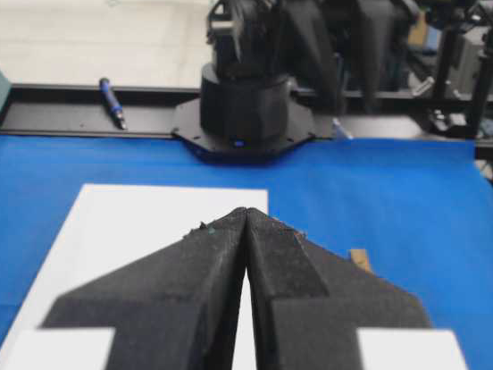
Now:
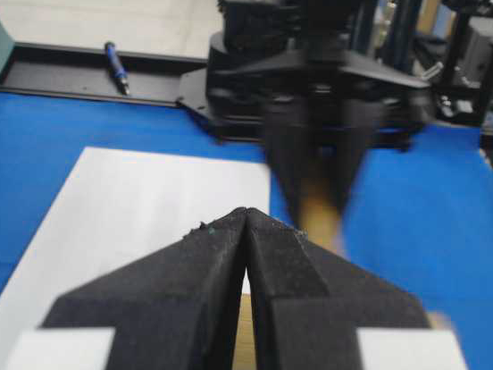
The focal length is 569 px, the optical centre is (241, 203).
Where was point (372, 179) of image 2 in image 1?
[370, 198]
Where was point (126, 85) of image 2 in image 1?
[122, 119]
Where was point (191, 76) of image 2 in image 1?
[185, 107]
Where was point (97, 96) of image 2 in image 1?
[95, 133]
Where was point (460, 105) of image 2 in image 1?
[453, 119]
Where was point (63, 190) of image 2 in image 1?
[64, 229]
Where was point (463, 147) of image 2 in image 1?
[458, 159]
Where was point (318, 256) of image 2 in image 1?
on the gripper
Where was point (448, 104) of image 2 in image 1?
[442, 117]
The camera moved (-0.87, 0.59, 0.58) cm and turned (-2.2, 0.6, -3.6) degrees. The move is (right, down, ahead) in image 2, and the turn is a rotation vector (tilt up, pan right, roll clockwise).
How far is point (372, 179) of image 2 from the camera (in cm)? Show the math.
Same point in image 1: (370, 198)
Lens distortion: small
With the camera's turn undone = (370, 198) rotated by (2.2, -0.6, 3.6) degrees = (365, 184)
Parallax in x = 365 - 372 = -7 px, too small to triangulate
Depth by eye: about 68.0 cm
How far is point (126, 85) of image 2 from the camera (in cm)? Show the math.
Same point in image 1: (122, 119)
Lens distortion: small
With the camera's turn undone = (122, 119) rotated by (2.2, -0.6, 3.6) degrees = (121, 89)
Parallax in x = 121 - 126 = -5 px, too small to triangulate
Depth by eye: about 84.1 cm
